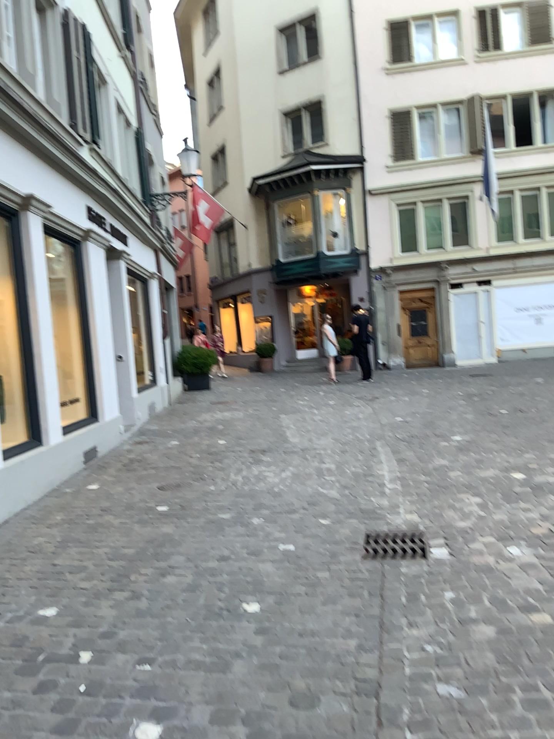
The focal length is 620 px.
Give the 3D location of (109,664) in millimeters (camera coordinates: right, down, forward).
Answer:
(-668, 1216, 2475)

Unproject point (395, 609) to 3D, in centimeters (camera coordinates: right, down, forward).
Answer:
(55, 114, 284)

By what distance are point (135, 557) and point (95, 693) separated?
1434 millimetres

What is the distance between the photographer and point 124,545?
3920 mm

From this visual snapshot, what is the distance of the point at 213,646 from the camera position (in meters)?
2.57

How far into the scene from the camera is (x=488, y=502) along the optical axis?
4293 mm

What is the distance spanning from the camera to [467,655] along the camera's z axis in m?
2.38

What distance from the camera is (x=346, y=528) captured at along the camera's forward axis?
4074 millimetres

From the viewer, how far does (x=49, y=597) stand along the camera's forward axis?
3.16m

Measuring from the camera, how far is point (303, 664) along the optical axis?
2408 mm

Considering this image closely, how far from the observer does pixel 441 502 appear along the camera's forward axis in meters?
4.42

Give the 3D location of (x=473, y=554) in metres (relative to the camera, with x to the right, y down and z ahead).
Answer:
(1.10, 1.07, 3.43)

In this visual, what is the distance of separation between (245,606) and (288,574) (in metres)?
0.45

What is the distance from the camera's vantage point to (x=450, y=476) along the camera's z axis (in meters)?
4.98
